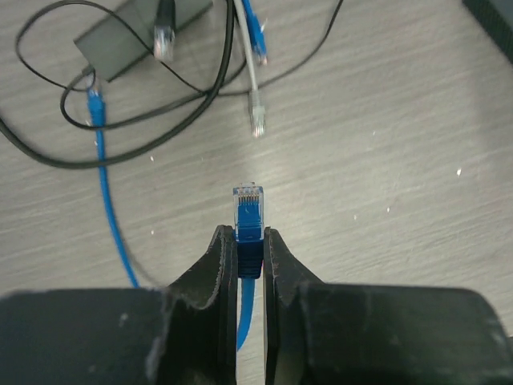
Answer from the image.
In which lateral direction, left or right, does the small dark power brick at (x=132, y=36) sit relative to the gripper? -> Left.
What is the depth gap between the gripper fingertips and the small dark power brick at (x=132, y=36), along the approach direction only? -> 220 mm.
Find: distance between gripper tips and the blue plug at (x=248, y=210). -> 24 mm.
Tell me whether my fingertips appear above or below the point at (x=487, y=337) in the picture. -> Above.
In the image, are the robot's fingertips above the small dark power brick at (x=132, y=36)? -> No.
